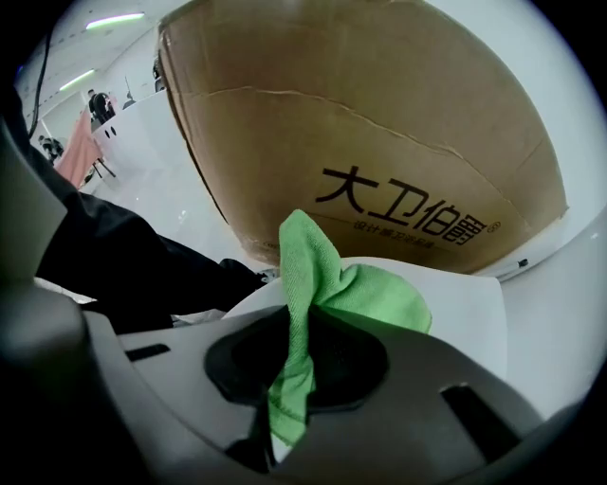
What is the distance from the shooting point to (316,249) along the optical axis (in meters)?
0.115

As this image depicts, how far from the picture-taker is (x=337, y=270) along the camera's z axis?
0.113 m

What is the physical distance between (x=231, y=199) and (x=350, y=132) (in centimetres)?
23.6

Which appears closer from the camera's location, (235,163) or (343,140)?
(343,140)

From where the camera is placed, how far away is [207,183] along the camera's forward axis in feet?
0.784

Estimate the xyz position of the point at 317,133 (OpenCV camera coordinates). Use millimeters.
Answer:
(15, -118, 140)

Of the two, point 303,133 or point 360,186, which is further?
point 360,186

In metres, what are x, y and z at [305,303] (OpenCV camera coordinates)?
(0.002, 0.049, 0.101)

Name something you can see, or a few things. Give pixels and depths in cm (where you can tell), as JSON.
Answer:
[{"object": "big cardboard box", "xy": [378, 122], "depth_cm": 11.5}, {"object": "white toilet lid", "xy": [464, 323]}, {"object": "green cloth", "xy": [327, 293], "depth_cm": 11.0}]

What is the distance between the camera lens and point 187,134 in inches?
5.96

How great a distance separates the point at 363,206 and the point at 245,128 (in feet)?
0.650

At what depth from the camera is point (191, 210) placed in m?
0.672

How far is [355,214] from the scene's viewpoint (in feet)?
0.750

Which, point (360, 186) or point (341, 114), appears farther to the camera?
point (360, 186)

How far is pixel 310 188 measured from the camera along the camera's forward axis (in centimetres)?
20.6

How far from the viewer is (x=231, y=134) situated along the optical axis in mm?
152

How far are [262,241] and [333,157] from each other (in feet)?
0.946

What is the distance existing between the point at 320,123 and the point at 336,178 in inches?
2.91
